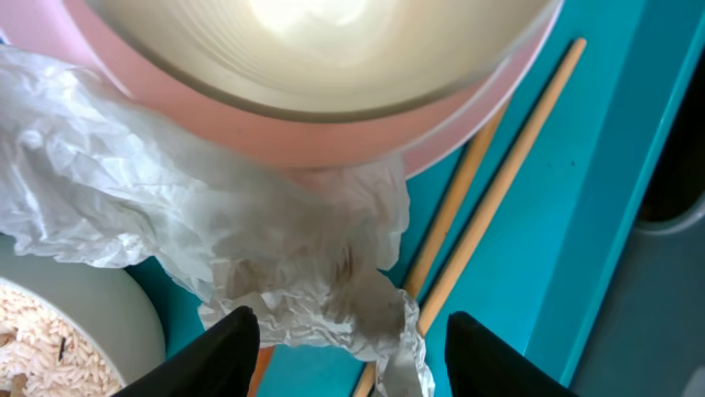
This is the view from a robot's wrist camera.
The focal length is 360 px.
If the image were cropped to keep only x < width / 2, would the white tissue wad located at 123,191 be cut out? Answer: No.
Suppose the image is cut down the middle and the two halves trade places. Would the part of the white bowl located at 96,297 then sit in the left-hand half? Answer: No.
